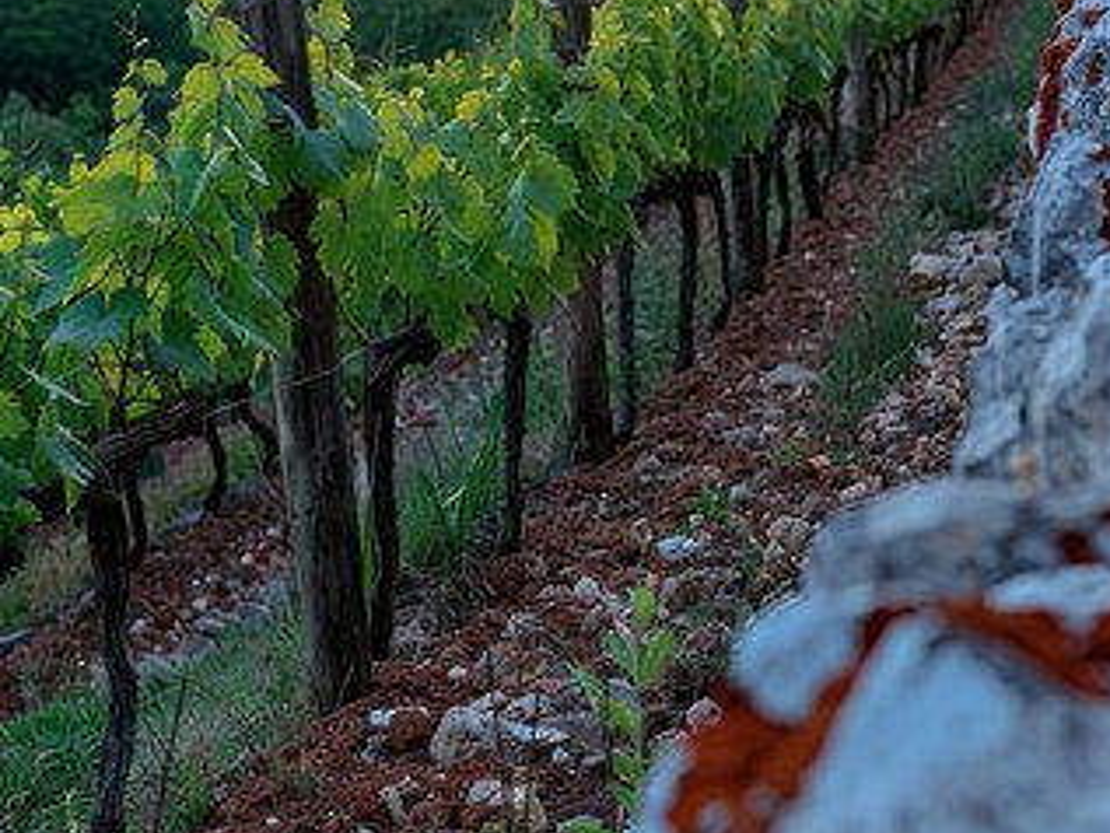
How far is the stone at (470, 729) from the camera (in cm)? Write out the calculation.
Edge pixels: (432, 736), (501, 736)
Physical size ≈ 17.7 cm
Apparent size = 501 − 432 = 69 px
Focal length ≈ 2160 px
Depth = focal length × physical size ÷ apparent size = 2160 × 17.7 ÷ 69 = 554.1 cm
